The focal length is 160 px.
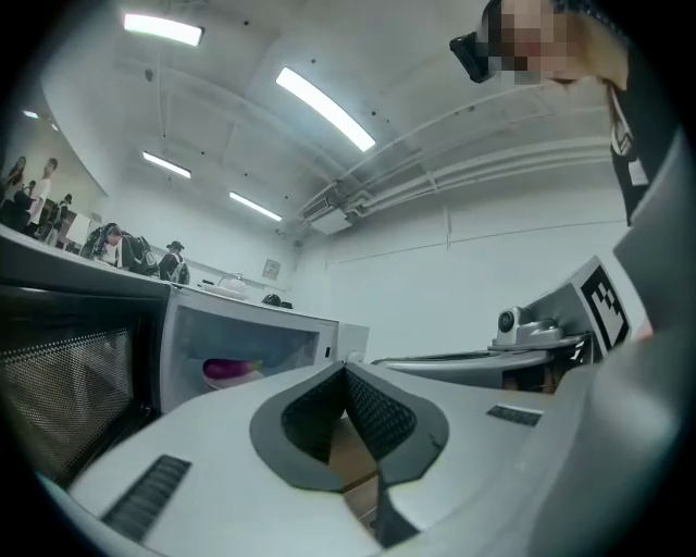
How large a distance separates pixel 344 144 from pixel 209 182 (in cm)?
332.5

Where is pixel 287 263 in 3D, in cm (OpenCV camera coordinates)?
(-180.8, -43.8, 472.0)

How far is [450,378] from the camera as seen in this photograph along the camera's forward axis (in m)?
0.067

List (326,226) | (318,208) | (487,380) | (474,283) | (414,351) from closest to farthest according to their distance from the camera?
(487,380) → (474,283) → (414,351) → (318,208) → (326,226)

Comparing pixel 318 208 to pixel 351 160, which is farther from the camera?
pixel 318 208

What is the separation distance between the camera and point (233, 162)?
8.120 ft

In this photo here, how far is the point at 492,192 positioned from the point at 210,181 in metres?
5.405

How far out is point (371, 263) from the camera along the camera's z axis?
2772 millimetres

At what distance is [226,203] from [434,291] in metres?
4.929

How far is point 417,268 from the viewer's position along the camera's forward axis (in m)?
2.141

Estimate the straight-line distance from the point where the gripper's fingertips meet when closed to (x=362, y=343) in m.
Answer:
0.292

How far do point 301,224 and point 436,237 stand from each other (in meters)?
2.968

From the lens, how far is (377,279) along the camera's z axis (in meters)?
2.575

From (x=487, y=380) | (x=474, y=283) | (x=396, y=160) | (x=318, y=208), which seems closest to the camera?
(x=487, y=380)

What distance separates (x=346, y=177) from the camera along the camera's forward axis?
264.1cm

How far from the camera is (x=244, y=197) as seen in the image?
109.36 inches

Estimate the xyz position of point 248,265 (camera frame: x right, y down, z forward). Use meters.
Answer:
(-2.652, -0.333, 3.973)

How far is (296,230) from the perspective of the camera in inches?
169.94

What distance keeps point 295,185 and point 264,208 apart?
31.31 inches

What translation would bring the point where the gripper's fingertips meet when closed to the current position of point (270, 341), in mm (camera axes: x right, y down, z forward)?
(-254, 145, 362)

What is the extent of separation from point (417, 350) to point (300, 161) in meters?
3.303

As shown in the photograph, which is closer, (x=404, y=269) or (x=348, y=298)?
(x=404, y=269)

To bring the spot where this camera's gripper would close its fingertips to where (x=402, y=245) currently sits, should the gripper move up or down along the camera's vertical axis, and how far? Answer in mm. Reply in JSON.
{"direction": "up", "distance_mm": 564}

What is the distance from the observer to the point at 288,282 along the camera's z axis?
4744 mm

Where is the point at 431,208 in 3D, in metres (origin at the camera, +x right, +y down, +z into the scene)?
(1.268, -1.075, 2.245)

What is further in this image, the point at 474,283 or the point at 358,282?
the point at 358,282

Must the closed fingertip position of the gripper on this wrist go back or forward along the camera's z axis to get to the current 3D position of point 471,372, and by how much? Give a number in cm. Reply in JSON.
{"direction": "back", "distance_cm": 4.7}
